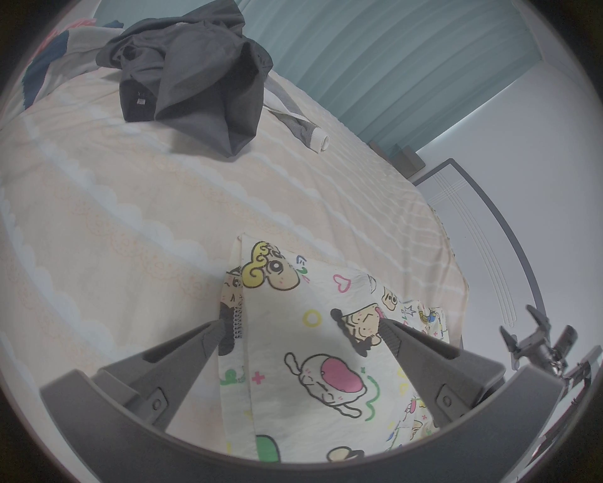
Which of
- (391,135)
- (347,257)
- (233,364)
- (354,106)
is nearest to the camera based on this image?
(233,364)

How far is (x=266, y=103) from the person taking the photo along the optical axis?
0.931 feet

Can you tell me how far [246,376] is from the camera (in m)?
0.08

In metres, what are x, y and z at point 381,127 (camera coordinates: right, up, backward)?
(0.665, 0.942, -1.095)

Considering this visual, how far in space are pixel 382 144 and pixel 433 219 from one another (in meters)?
1.07

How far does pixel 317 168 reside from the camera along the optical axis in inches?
11.14

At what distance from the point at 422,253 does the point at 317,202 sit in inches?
16.76

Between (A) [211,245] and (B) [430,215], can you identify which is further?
(B) [430,215]

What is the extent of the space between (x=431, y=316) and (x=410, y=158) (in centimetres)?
136.4

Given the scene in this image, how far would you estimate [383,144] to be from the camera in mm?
1245

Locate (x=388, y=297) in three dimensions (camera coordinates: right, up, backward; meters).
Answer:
(0.129, -0.084, -0.215)

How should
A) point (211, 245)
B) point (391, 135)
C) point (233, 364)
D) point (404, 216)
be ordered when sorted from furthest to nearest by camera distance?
point (391, 135) > point (404, 216) > point (211, 245) > point (233, 364)

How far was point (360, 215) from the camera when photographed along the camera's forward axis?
300mm

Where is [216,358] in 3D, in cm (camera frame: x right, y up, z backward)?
(-5.3, -7.4, -8.1)

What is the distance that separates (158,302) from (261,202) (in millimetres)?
124

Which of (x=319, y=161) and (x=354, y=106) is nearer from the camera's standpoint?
(x=319, y=161)

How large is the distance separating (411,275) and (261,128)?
438 millimetres

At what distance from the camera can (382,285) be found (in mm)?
235

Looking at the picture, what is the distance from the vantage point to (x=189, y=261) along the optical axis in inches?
3.84

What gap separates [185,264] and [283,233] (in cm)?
9.2

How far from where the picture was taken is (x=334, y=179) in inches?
12.02

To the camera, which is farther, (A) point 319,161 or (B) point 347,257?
(A) point 319,161

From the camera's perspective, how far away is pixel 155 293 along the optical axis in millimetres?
76
